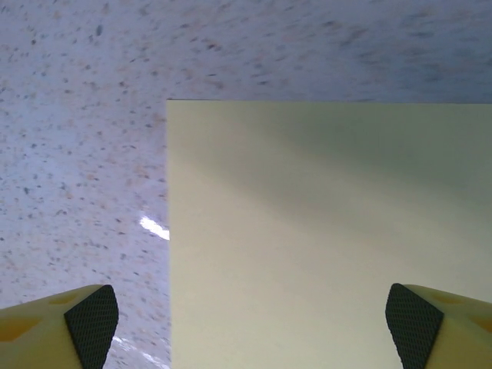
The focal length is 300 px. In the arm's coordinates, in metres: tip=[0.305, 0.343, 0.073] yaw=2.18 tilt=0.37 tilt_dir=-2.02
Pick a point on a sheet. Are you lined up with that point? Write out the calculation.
Sheet: at (330, 231)
Spot straight below the gripper: (274, 236)
Gap right in the image ~ 0.028 m
Gap up in the image ~ 0.004 m
Image right, in the arm's axes = (cos(yaw), sin(yaw)) = (cos(2.18), sin(2.18)) = (-0.572, 0.820)
Image up, in the arm's axes = (-sin(yaw), cos(yaw)) = (-0.820, -0.572)
Move = gap right * image right + gap up * image up = 0.028 * (-0.572, 0.820) + 0.004 * (-0.820, -0.572) = (-0.019, 0.021) m
New position = tip + move = (0.305, 0.343) + (-0.019, 0.021) = (0.286, 0.364) m
Length of the move = sqrt((-0.019)**2 + 0.021**2) = 0.028 m
Lined up (within 0.02 m)? 0.028 >= 0.02, so no
